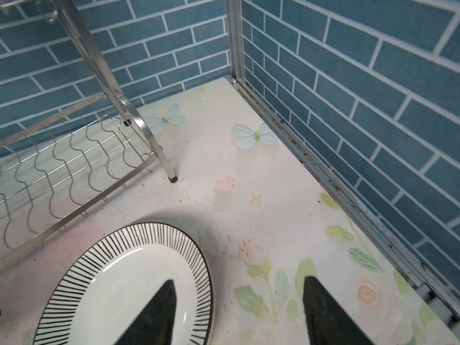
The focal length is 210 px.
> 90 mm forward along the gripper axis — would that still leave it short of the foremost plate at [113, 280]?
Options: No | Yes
Yes
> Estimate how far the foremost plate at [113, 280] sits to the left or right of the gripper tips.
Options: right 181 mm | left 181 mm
left 181 mm
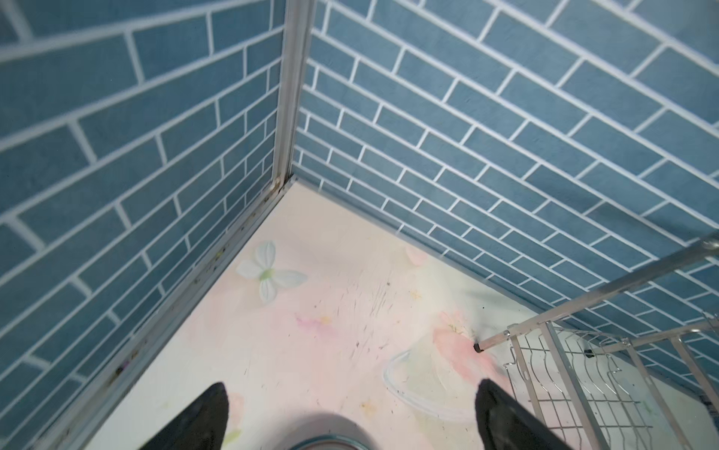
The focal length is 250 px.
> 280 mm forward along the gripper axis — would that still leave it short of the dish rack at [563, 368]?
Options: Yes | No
No
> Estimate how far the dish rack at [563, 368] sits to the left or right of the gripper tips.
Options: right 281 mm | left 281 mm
right 281 mm
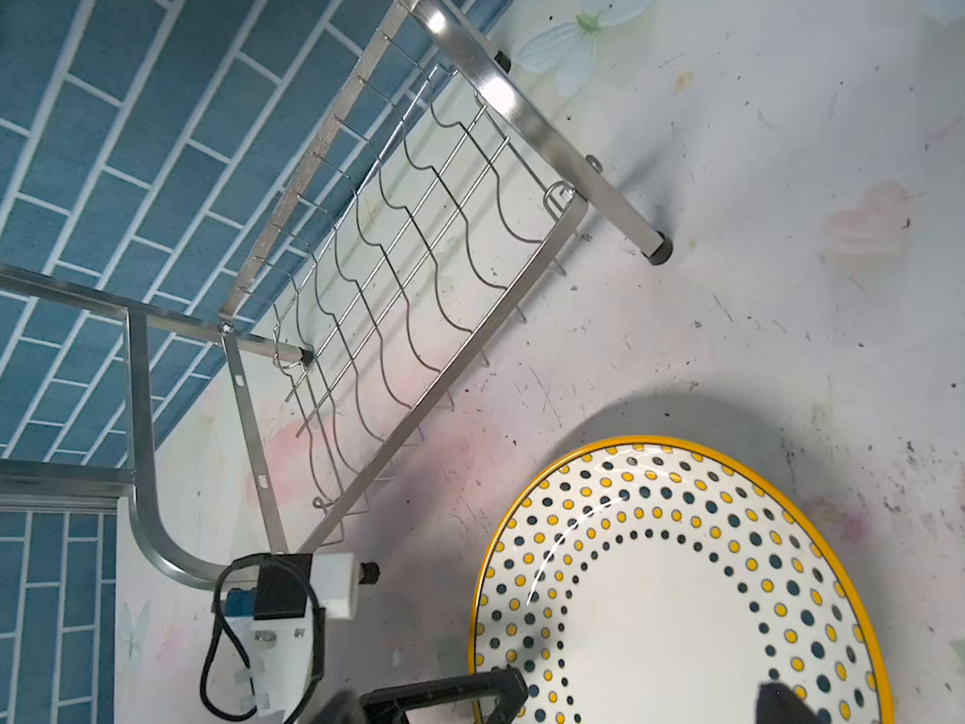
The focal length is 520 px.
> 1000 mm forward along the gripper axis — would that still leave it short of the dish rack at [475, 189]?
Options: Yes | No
No
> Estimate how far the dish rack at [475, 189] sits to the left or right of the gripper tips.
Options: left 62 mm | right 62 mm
left 62 mm
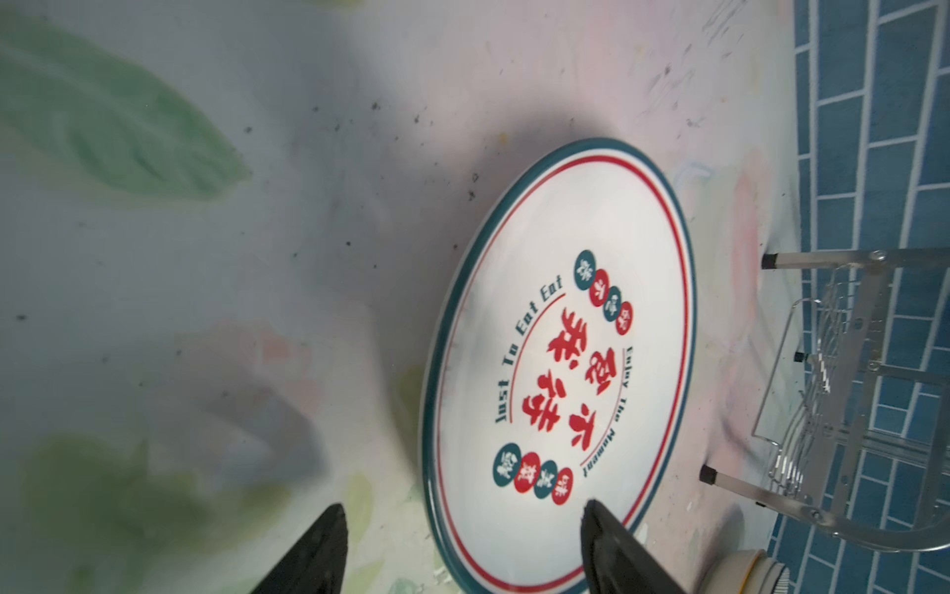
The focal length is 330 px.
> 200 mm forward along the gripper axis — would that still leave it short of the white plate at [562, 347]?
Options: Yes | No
No
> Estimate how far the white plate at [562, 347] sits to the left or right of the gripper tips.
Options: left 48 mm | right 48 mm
right 48 mm
